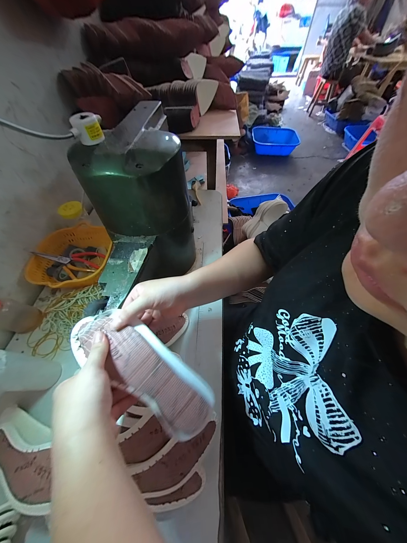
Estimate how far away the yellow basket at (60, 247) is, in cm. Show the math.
Edges: (30, 256), (109, 256)
Physical size ≈ 23.7 cm
Size in the image = 109 − 30 = 79 px
Focal length ≈ 180 px
Depth = focal length × physical size ÷ size in the image = 180 × 23.7 ÷ 79 = 54.0 cm
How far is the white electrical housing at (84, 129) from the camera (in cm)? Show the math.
Edges: (70, 130), (102, 130)
Physical size ≈ 5.4 cm
Size in the image = 102 − 70 = 32 px
Depth = focal length × physical size ÷ size in the image = 180 × 5.4 ÷ 32 = 30.4 cm
